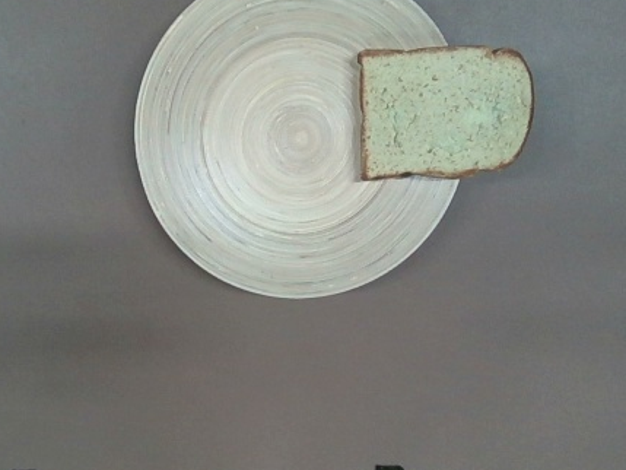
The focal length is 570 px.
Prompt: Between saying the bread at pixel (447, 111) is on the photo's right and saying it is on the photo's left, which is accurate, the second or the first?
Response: the first

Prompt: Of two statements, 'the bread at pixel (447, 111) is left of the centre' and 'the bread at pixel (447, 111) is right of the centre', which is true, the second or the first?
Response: the second

